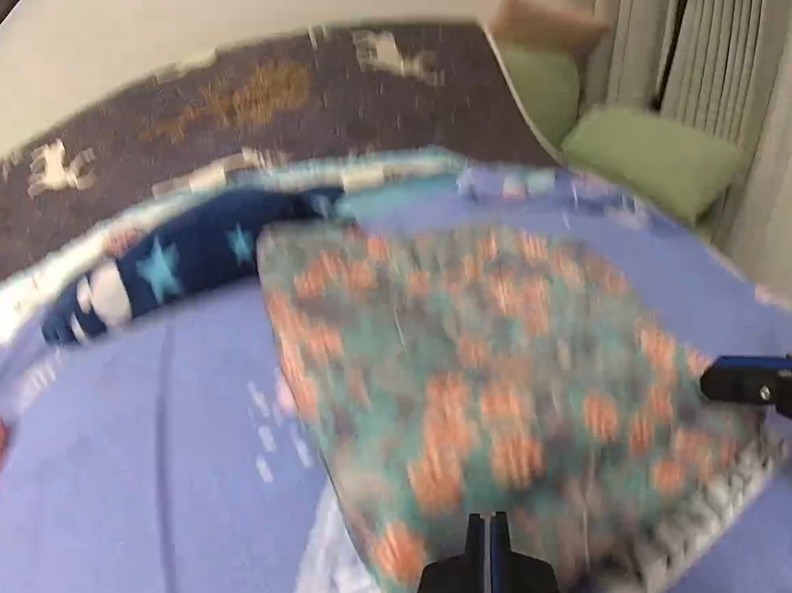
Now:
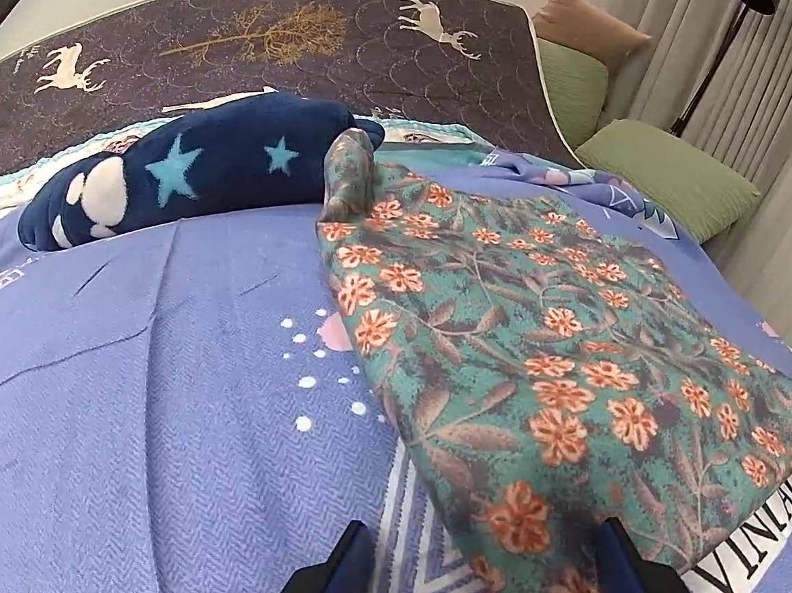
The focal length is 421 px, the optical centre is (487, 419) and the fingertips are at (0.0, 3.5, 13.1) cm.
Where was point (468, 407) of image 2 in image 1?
[363, 451]
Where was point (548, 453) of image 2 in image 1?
[421, 492]
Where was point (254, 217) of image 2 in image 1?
[231, 294]
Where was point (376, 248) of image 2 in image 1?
[305, 319]
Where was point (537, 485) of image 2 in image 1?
[410, 522]
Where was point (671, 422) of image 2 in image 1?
[561, 445]
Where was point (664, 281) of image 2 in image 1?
[597, 287]
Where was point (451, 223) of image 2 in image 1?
[386, 273]
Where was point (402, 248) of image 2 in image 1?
[329, 313]
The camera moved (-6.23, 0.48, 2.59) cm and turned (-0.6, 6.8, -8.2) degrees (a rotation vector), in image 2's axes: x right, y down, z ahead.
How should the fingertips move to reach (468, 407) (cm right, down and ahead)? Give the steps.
Match in image 1: (363, 451)
Lens distortion: small
Corrected for the turn = (363, 451) rotated by (0.6, -6.8, 8.2) degrees = (304, 425)
Disparity in x = 304 - 468 = -164 px
Pixels from centre = 304 - 487 = -183 px
Depth = (focal length * move right - pixels from centre * move ahead) / disparity = (421 * (-6.23) - (-183) * 2.59) / (-164) = (-2622.83 - (-473.97)) / (-164) = -2148.86 / (-164) = 13.1 cm
Right of the camera = (x - centre x) * depth / focal length = (468 - 487) * 13.1 / 421 = -0.6 cm
Down from the camera = (y - centre y) * depth / focal length = (407 - 419) * 13.1 / 421 = -0.4 cm
From the fingertips = (right, down, depth) - fingertips = (-0.6, -0.4, 13.1) - (0.0, 3.5, 13.1) = (-0.6, -3.9, 0.0) cm
Between the fingers? no
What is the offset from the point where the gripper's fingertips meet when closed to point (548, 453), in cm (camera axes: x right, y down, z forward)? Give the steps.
Match in image 1: (421, 492)
Lens distortion: small
Corrected for the turn = (421, 492) rotated by (0.6, -6.8, 8.2) degrees = (359, 475)
Disparity in x = 359 - 548 = -189 px
Pixels from centre = 359 - 487 = -128 px
Depth = (focal length * move right - pixels from centre * move ahead) / disparity = (421 * (-6.23) - (-128) * 2.59) / (-189) = (-2622.83 - (-331.52)) / (-189) = -2291.31 / (-189) = 12.1 cm
Right of the camera = (x - centre x) * depth / focal length = (548 - 487) * 12.1 / 421 = 1.8 cm
Down from the camera = (y - centre y) * depth / focal length = (453 - 419) * 12.1 / 421 = 1.0 cm
From the fingertips = (right, down, depth) - fingertips = (1.8, 1.0, 12.1) - (0.0, 3.5, 13.1) = (1.8, -2.5, -1.0) cm
Between the fingers? no
